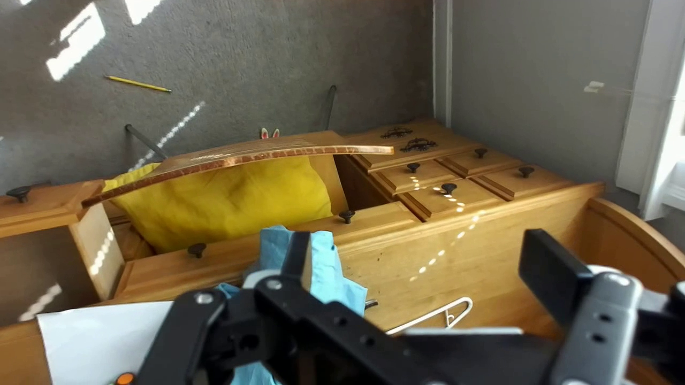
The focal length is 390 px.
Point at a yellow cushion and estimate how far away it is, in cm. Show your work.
Location: (230, 203)
Edge pixels: (132, 223), (322, 182)
Span in pixels = √((322 − 132)² + (223 − 182)²) = 194 px
Physical span ≈ 39.7 cm
Depth = focal length × physical span ÷ span in pixels = 390 × 39.7 ÷ 194 = 79.8 cm
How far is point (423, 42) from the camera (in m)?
1.30
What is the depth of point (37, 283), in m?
0.68
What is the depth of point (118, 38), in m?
1.07
